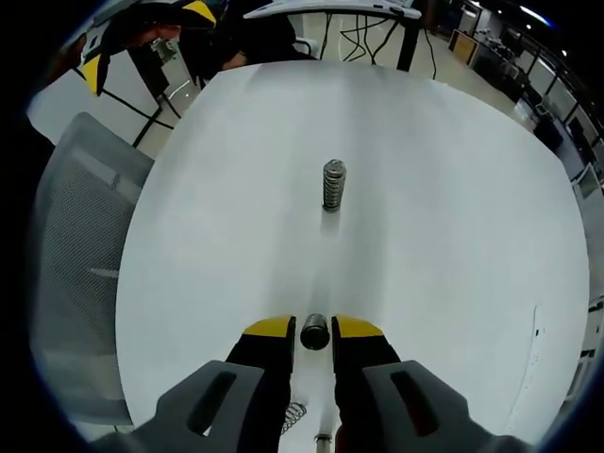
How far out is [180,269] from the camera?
0.164 meters

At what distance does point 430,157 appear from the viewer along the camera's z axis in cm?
19.7

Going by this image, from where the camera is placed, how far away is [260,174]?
19.4 cm

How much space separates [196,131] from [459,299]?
0.379m

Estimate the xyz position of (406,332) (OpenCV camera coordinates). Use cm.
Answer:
(8.1, 8.6, 13.8)

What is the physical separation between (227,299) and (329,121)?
0.224 meters

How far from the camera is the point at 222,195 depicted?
0.616 feet

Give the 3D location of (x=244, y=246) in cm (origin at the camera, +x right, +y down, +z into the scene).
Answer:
(-5.7, 1.4, 16.9)

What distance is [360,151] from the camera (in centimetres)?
19.9

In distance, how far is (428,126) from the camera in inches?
8.50

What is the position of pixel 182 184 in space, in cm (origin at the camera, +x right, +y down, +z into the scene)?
(-15.0, -5.5, 19.7)

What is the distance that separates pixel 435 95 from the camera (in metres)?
0.249

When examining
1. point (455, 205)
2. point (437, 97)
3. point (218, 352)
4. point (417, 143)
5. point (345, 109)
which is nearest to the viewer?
point (218, 352)

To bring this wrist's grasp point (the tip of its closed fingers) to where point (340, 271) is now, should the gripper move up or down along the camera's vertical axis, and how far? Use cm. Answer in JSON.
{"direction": "up", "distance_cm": 2.9}

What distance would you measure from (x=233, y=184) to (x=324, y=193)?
9.8 centimetres

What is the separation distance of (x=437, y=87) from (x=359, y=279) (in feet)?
1.342

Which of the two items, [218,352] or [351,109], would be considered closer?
[218,352]

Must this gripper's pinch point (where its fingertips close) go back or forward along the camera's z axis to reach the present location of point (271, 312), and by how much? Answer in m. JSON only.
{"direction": "forward", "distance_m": 0.024}

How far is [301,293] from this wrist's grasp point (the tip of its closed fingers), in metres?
0.033

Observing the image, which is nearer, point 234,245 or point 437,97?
point 234,245

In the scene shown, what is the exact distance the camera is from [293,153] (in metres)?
0.201

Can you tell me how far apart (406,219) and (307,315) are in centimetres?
12.3

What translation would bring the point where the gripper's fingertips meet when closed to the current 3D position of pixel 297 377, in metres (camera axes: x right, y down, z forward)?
(-0.014, 0.058, 0.005)

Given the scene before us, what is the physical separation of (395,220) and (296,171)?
107 mm

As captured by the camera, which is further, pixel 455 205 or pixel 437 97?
pixel 437 97

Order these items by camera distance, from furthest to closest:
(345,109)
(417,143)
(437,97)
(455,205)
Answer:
(437,97), (345,109), (417,143), (455,205)

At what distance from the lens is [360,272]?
0.158 meters
